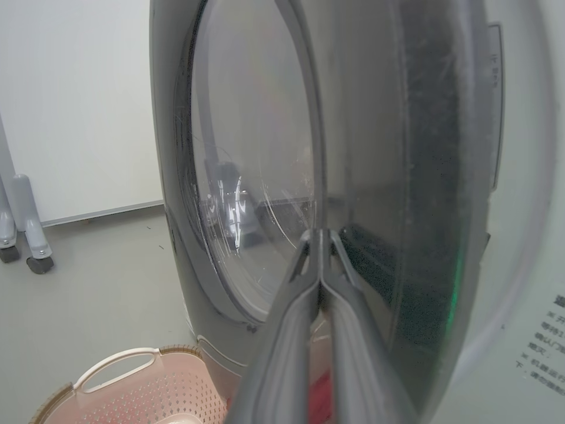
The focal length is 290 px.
camera to the point at (x=95, y=241) longer than camera to the point at (x=107, y=221)?
[A] No [B] Yes

A

camera to the point at (x=44, y=65) longer than camera to the point at (x=121, y=117)?
[A] No [B] Yes

A

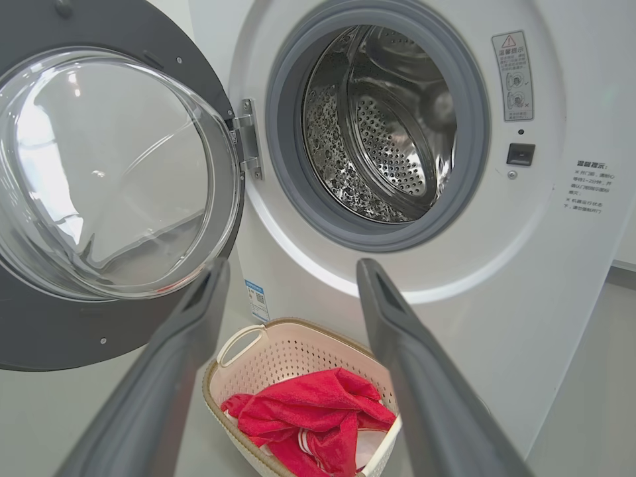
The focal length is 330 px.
camera to the point at (x=37, y=43) longer than camera to the point at (x=299, y=409)?
[A] Yes [B] No

B

camera to the point at (x=158, y=122) longer than camera to the point at (x=209, y=52)?
[A] No [B] Yes

A

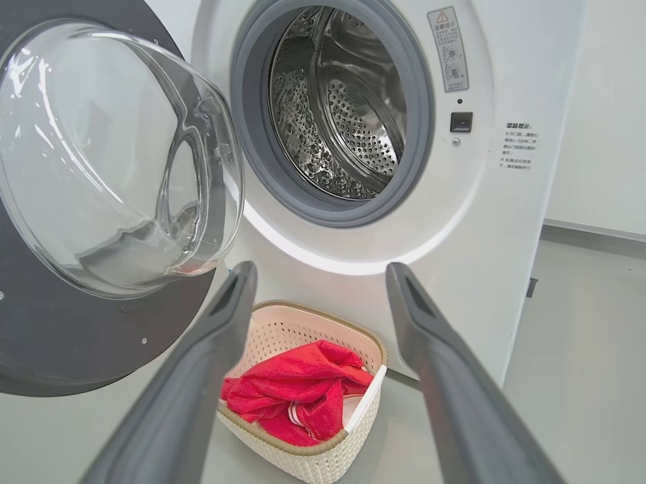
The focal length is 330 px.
camera to the point at (x=252, y=124) longer than camera to the point at (x=535, y=309)?
[A] No [B] Yes

A

camera to the point at (x=544, y=278) longer than camera to the point at (x=307, y=212)?
[A] No [B] Yes

B

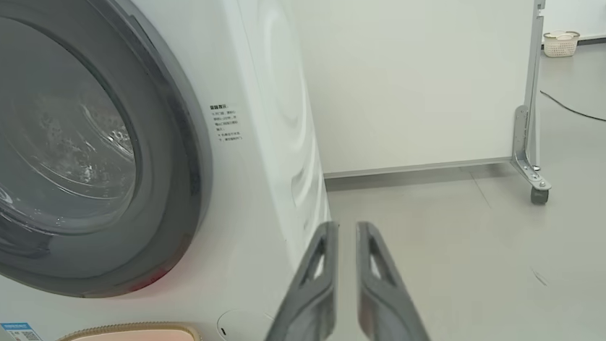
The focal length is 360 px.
camera to the point at (x=422, y=174) longer than camera to the point at (x=199, y=260)?
[A] Yes [B] No

A

camera to the point at (x=432, y=111) longer than camera to the point at (x=71, y=111)?
[A] No [B] Yes

B

